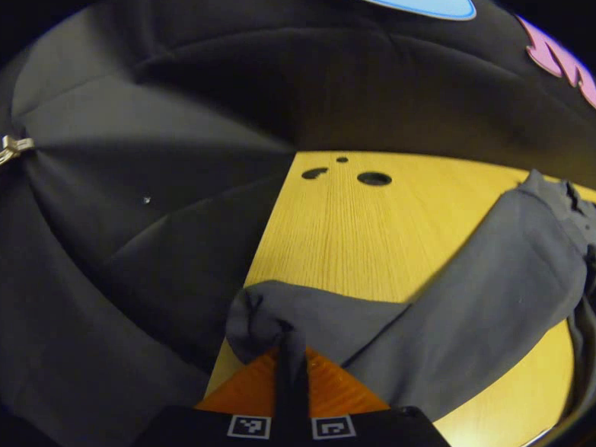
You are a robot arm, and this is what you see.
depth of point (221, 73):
317 millimetres
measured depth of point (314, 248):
248 millimetres
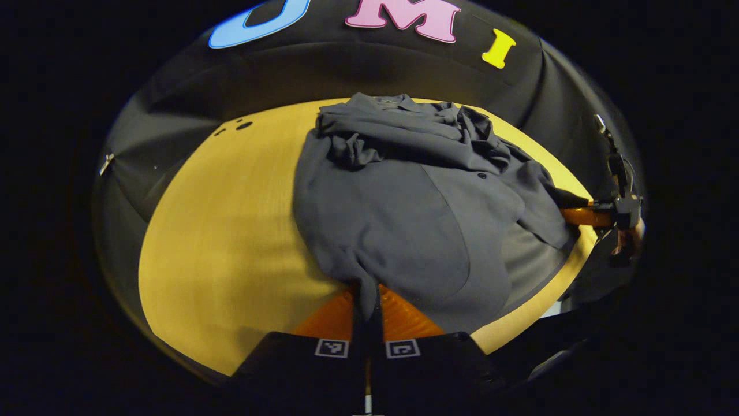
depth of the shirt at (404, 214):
186 millimetres
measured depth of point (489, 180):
222 millimetres
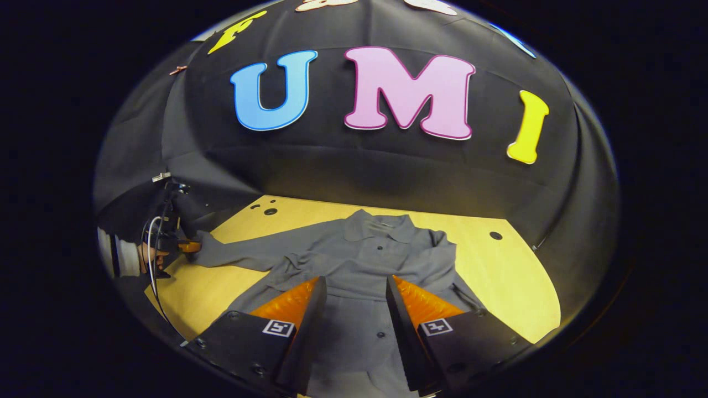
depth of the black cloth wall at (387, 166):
534 millimetres
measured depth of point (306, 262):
376 millimetres
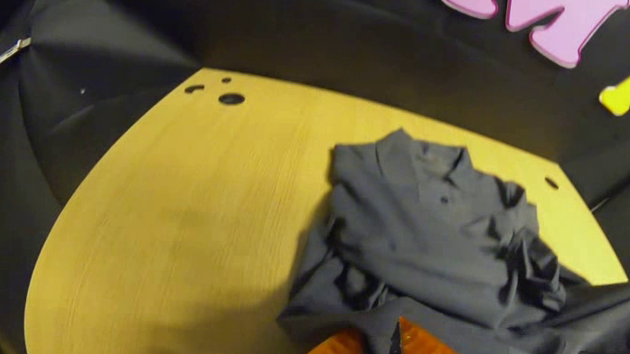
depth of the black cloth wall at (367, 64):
562 millimetres
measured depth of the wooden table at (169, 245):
309 millimetres
